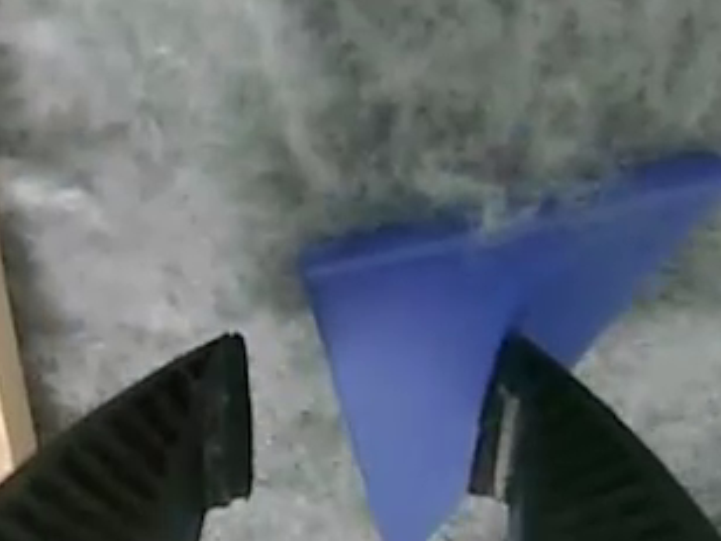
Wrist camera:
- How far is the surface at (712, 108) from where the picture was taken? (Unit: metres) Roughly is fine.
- 0.11 m
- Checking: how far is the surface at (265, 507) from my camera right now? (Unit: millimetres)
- 140 mm
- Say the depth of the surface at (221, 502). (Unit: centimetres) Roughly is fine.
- 12 cm
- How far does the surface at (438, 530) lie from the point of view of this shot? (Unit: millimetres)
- 142 mm
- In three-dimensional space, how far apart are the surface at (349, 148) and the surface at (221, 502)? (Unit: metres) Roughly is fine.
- 0.04 m
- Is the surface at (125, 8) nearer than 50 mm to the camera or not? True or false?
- false
